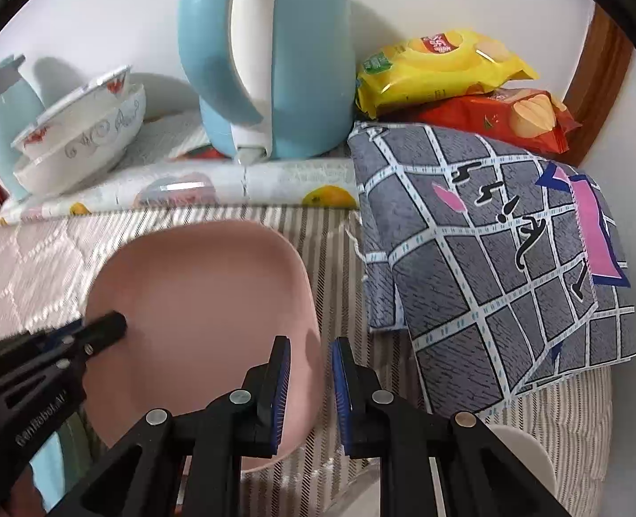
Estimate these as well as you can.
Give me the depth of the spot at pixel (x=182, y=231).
About 16.2 cm
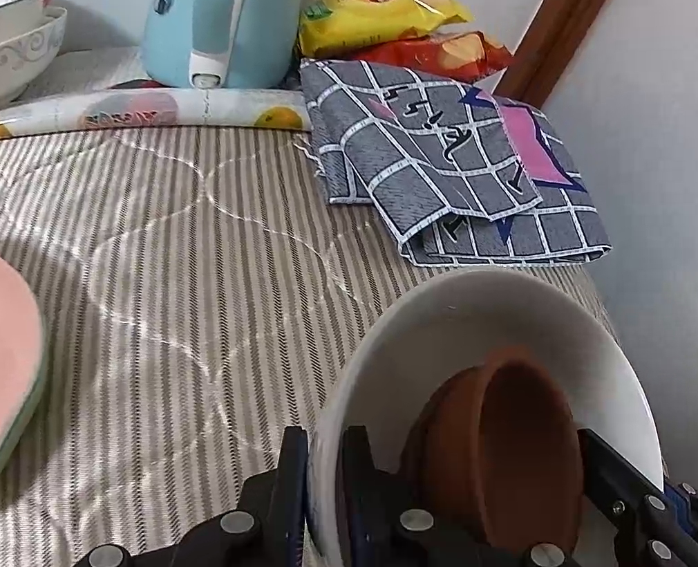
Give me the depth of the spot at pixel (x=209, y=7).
About 23.4 cm
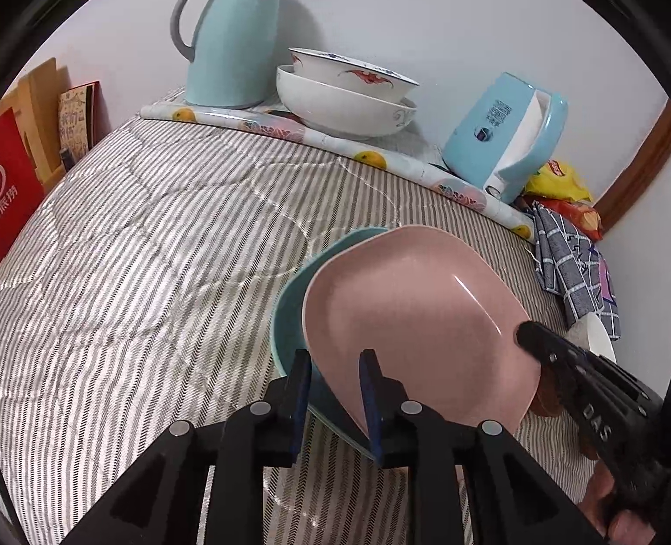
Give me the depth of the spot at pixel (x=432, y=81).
About 35.2 cm
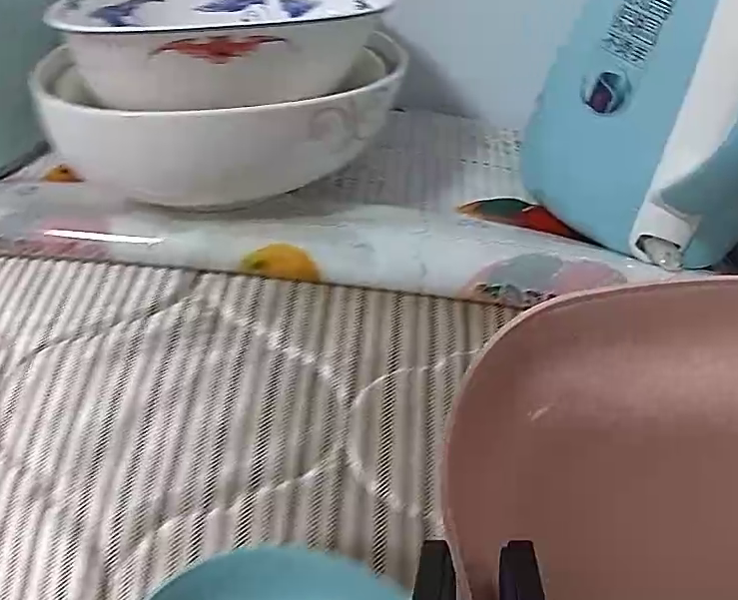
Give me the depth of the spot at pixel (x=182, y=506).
About 20.3 cm
